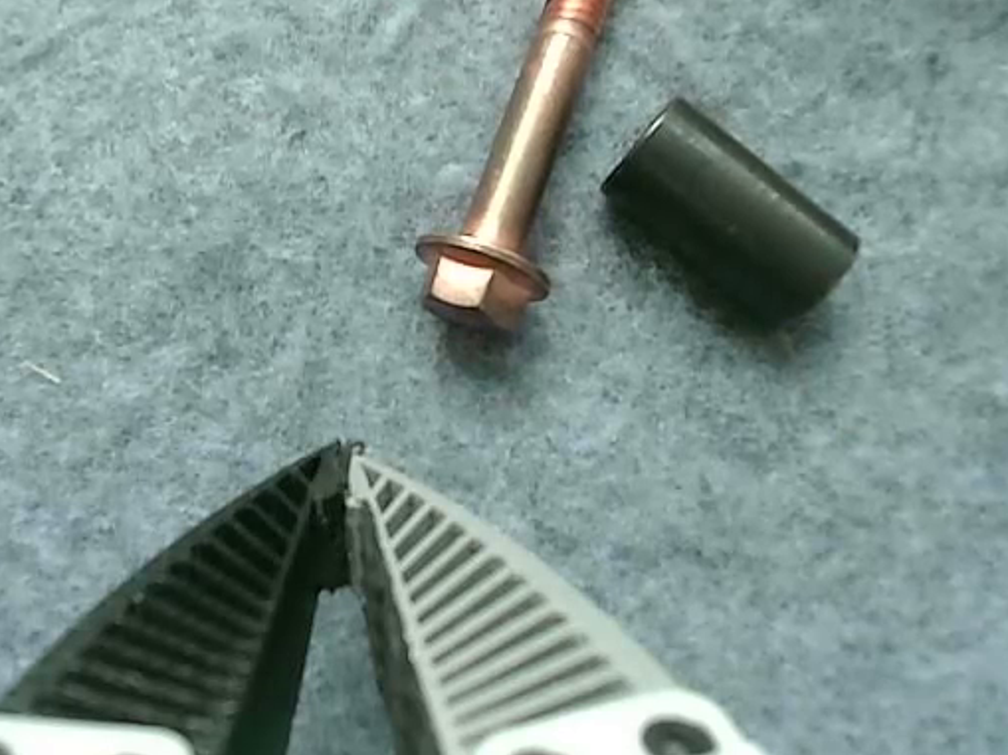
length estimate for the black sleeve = 34 millimeters
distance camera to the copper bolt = 134 millimeters
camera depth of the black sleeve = 127 millimeters
